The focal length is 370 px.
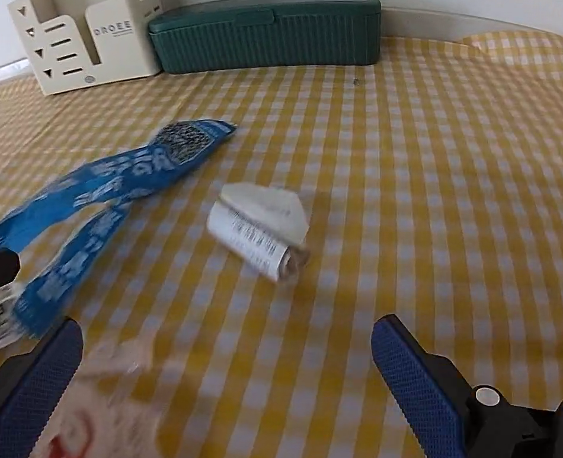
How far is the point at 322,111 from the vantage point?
0.31 metres

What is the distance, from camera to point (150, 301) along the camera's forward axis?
0.632 feet

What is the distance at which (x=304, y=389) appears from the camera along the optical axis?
15.5 cm

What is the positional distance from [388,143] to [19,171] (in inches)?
14.11

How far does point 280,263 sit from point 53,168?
0.856 feet

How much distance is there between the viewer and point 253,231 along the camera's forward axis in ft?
0.62

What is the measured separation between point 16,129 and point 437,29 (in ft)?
1.89

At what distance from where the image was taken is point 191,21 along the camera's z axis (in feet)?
1.16

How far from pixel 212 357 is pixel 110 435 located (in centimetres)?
6.3

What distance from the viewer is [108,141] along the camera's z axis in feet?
1.05

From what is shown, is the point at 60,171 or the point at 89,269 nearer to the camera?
the point at 89,269

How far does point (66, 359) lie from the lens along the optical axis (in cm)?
8.7

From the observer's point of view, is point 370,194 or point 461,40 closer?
point 370,194

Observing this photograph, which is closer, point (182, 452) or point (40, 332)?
point (182, 452)

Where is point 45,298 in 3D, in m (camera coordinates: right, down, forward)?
(-0.138, 0.044, 0.183)

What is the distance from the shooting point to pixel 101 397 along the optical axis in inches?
5.22

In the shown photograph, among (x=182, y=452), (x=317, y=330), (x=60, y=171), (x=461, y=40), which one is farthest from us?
(x=461, y=40)

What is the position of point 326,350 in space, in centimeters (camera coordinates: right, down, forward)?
(2.3, 5.7, 16.7)

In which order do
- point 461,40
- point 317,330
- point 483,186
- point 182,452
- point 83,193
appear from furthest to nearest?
point 461,40 → point 483,186 → point 83,193 → point 317,330 → point 182,452

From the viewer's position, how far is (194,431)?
14.3cm

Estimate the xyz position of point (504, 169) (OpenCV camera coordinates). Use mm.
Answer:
(173, -42, 239)

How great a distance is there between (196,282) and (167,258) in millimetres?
27

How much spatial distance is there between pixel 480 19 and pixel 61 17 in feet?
1.76
